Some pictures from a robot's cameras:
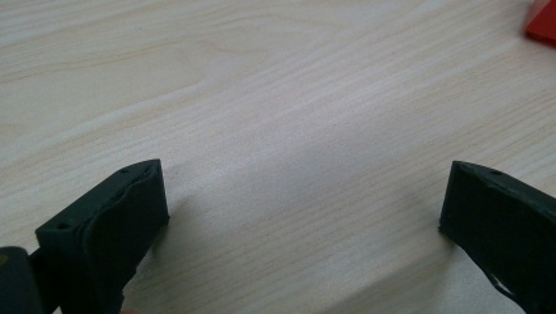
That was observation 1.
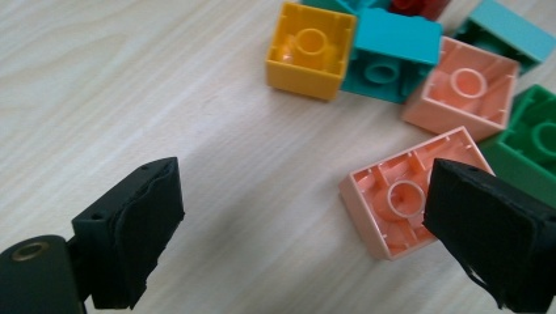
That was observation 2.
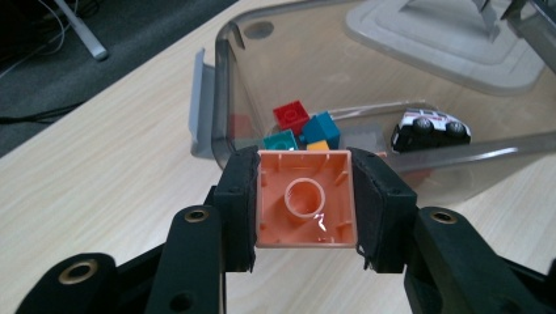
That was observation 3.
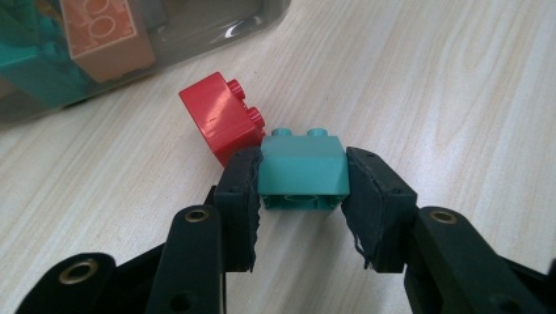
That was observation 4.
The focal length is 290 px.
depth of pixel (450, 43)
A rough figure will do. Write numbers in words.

Fifteen centimetres.

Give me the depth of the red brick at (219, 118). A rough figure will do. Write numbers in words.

Eleven centimetres.

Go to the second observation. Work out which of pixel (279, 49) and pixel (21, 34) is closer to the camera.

Pixel (279, 49).

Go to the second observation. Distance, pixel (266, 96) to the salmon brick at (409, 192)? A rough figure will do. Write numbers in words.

Seven centimetres.

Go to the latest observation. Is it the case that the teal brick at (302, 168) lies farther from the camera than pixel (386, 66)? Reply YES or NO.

NO.

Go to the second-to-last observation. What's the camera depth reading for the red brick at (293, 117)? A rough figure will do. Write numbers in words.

Thirty-one centimetres.

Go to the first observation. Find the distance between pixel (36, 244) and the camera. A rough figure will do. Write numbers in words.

Nine centimetres.

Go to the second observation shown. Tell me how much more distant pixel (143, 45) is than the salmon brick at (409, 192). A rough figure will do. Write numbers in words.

Four centimetres.

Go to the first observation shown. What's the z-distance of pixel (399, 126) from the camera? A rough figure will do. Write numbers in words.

Eleven centimetres.

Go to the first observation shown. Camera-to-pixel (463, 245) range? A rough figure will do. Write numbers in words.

Eight centimetres.

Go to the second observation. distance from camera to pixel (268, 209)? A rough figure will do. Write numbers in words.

Twelve centimetres.

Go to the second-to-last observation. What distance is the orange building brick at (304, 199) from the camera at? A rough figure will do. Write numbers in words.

Ten centimetres.

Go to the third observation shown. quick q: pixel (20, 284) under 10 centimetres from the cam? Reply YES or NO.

NO.

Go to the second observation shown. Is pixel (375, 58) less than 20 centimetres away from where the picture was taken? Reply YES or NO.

YES.

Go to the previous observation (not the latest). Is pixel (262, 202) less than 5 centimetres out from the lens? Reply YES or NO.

NO.

